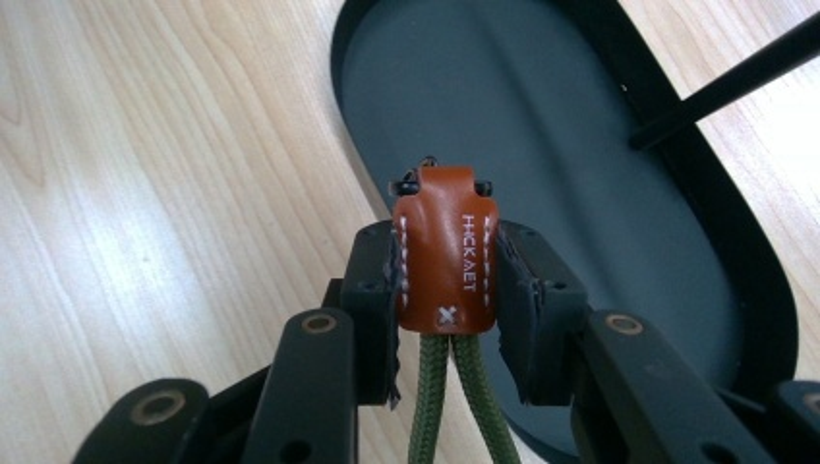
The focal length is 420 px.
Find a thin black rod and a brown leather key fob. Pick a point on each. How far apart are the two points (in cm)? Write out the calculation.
Thin black rod: at (726, 78), depth: about 16.5 cm
Brown leather key fob: at (445, 254), depth: about 9.3 cm
Offset across the image: about 13.5 cm
Depth offset = 16.5 - 9.3 = 7.2 cm
Total distance = sqrt(offset across the image^2 + depth offset^2) = sqrt(13.5^2 + 7.2^2) = 15.3 cm
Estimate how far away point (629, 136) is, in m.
0.23
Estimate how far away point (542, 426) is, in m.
0.21
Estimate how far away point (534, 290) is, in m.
0.07
